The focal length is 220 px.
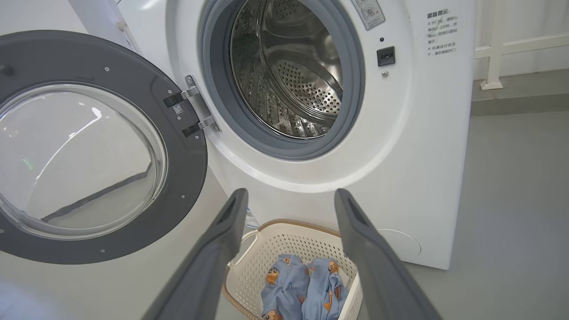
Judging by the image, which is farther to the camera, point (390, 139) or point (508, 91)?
point (508, 91)

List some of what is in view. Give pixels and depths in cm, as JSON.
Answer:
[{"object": "basket", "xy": [284, 244], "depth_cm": 55.9}, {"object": "white railing post", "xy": [494, 53], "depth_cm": 70.6}]

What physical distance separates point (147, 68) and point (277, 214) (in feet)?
1.408

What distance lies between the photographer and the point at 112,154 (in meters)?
0.381

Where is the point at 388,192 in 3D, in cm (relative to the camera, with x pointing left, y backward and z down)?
(-17.7, -36.4, 5.6)

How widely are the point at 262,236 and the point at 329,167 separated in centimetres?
25.1

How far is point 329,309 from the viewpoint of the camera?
14.16 inches

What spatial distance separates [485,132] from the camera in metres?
0.745

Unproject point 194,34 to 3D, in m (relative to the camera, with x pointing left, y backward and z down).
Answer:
(0.160, -0.387, -0.226)

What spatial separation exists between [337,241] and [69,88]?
55.7cm

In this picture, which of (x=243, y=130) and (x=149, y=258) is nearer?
(x=243, y=130)

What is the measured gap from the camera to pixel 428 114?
0.869 ft

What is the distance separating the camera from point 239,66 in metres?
0.499

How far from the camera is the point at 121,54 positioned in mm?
367

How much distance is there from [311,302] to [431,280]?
0.250 m

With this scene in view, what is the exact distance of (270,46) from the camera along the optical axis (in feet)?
2.009

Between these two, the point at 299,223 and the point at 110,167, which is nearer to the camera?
the point at 110,167

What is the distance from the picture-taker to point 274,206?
0.560 m
